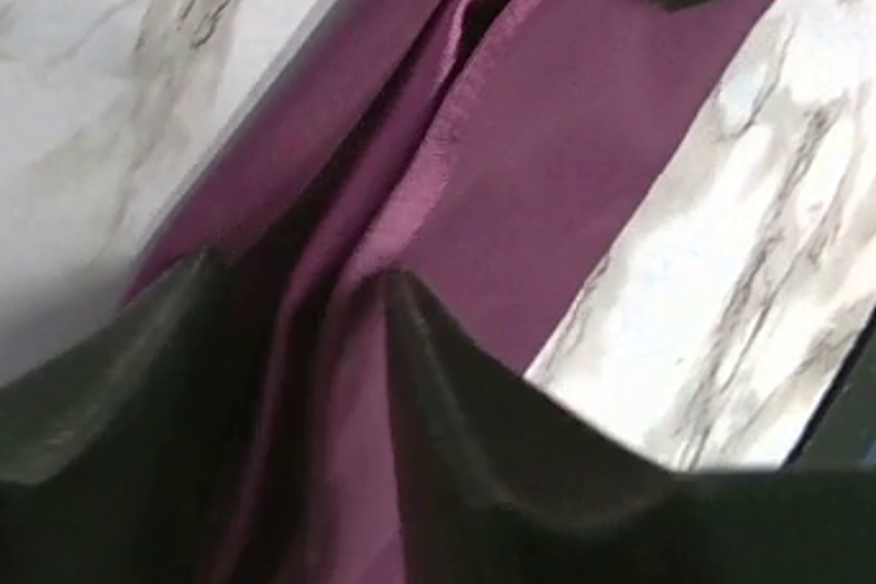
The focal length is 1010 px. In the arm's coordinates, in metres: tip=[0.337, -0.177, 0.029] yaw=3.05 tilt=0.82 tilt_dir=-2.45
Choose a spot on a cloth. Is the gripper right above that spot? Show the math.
Cloth: pixel (477, 126)
Spot straight below the gripper: (248, 270)
Offset right in the picture ≈ 0.042 m
Offset up in the picture ≈ 0.017 m
Picture right, in the arm's axes = (cos(yaw), sin(yaw)) = (cos(3.05), sin(3.05)) = (-0.996, 0.091)
Picture up, in the arm's axes = (-sin(yaw), cos(yaw)) = (-0.091, -0.996)
Move = offset right · picture right + offset up · picture up = 0.042 · (-0.996, 0.091) + 0.017 · (-0.091, -0.996) = (-0.043, -0.013) m
Goal = tip + move = (0.337, -0.177) + (-0.043, -0.013) = (0.294, -0.190) m
Distance to move = √((-0.043)² + (-0.013)²) = 0.045 m
Lined up (within 0.02 m)? 0.045 ≥ 0.02, so no
